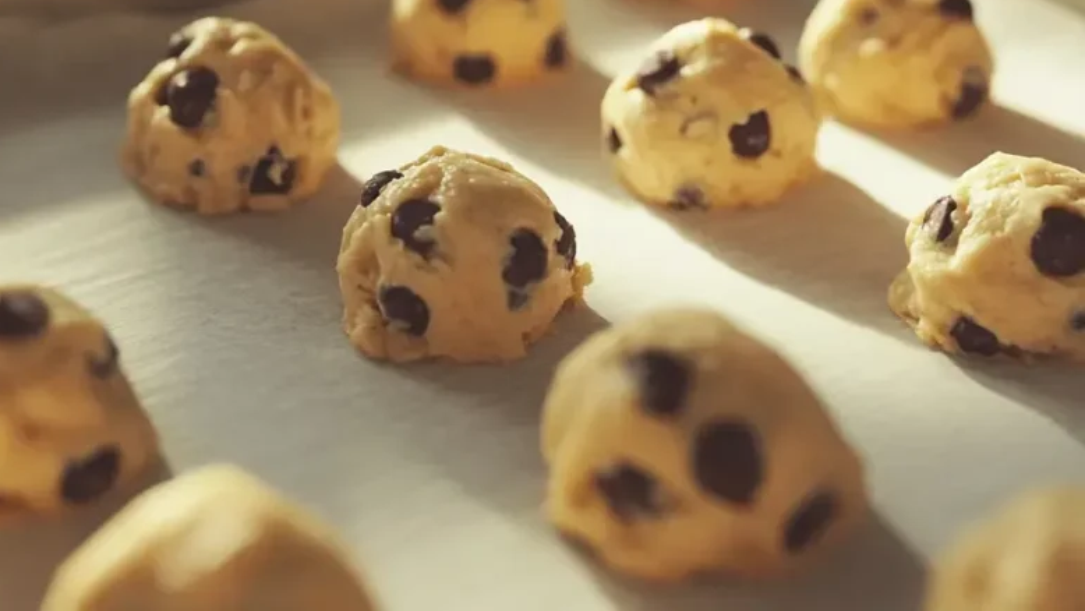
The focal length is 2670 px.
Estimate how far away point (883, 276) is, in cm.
43.0
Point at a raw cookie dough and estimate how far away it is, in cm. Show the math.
Position in the image: (692, 451)
Edge pixels: (547, 399), (863, 514)
Span in pixels = sqrt((863 - 547)^2 + (514 - 399)^2) = 336 px
Real span: about 4.5 cm
Depth = focal length * real span / span in pixels = 2670 * 4.5 / 336 = 35.8 cm
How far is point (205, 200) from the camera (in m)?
0.451
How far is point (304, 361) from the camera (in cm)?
40.5
